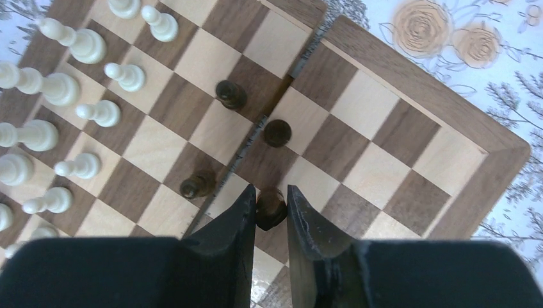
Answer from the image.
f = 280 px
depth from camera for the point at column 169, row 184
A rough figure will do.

0.17 m

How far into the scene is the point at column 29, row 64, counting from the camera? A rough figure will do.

0.17 m

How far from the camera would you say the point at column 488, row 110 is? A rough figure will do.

0.19 m

